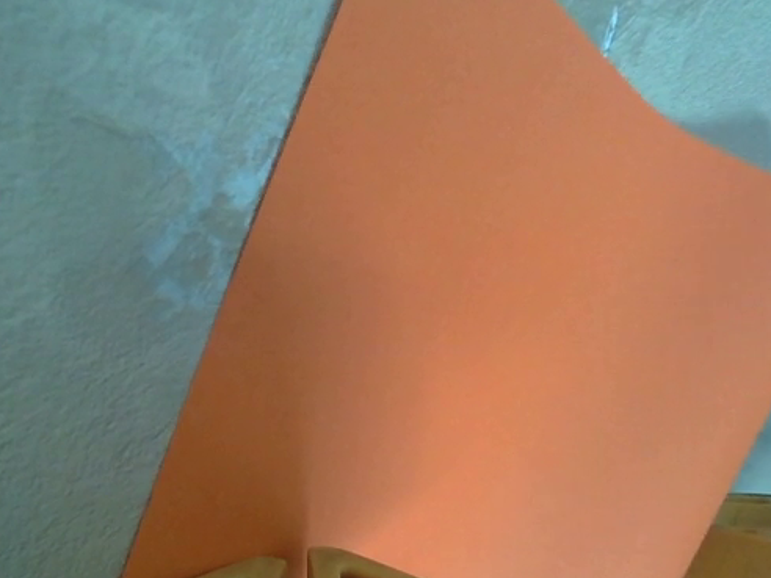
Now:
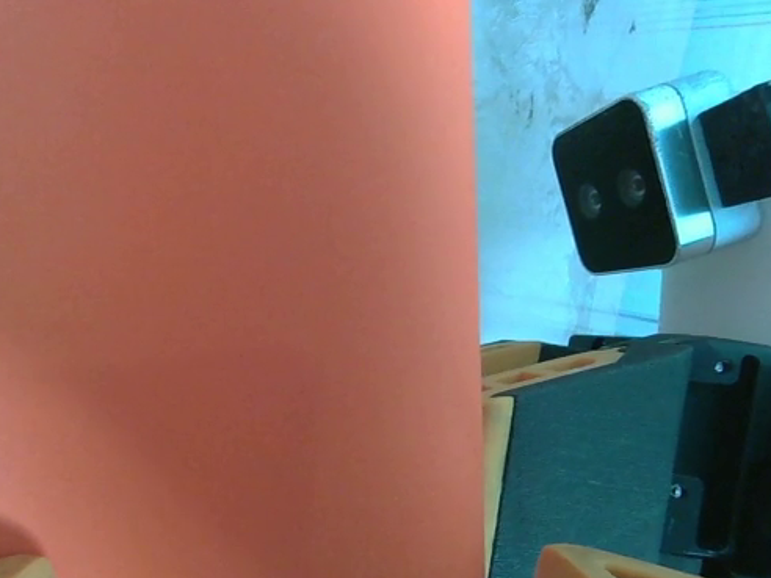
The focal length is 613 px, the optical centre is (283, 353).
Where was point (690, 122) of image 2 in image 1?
out of view
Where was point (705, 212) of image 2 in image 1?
out of view
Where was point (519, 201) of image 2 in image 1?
out of view
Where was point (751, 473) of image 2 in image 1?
out of view
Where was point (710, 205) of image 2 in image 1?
out of view
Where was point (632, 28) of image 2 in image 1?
out of view
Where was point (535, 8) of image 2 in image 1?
out of view
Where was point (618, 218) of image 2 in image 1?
out of view
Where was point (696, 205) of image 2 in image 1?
out of view
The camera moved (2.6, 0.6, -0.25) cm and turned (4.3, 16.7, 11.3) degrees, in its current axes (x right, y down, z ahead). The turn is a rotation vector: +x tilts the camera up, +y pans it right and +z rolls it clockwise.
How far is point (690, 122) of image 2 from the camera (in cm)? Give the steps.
Same point in image 1: out of view, so can't triangulate
Depth ≈ 13.4 cm
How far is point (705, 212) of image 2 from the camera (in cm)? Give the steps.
Same point in image 1: out of view, so can't triangulate
Depth ≈ 13.5 cm
